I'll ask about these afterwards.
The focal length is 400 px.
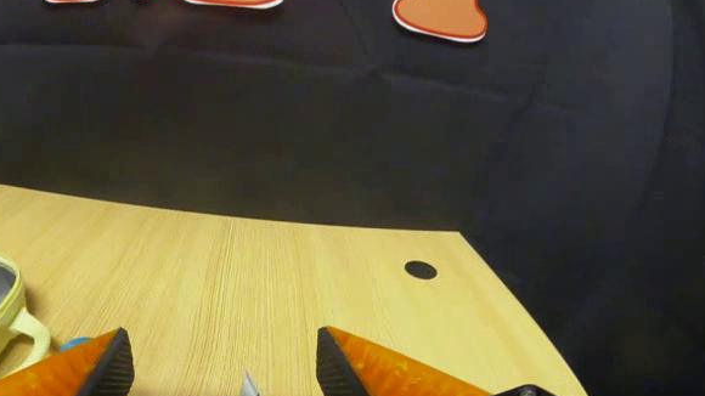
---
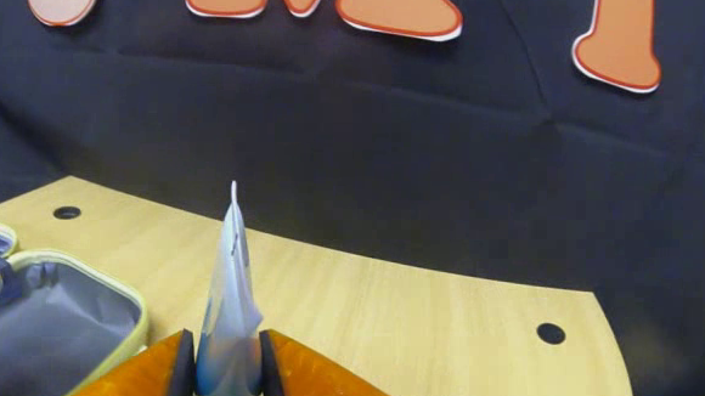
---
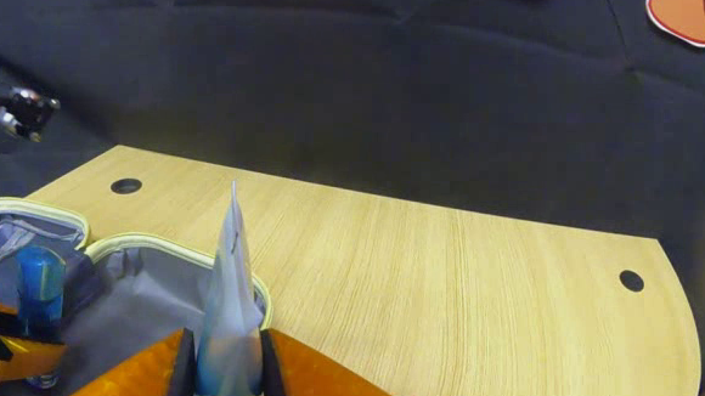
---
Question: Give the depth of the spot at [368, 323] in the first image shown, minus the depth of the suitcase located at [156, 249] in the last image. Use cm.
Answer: 10.2

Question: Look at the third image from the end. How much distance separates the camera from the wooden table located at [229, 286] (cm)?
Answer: 49.0

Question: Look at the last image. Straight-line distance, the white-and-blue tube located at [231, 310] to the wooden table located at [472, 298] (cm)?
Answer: 41.8

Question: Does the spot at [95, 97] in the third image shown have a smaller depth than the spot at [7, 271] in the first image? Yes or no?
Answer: No

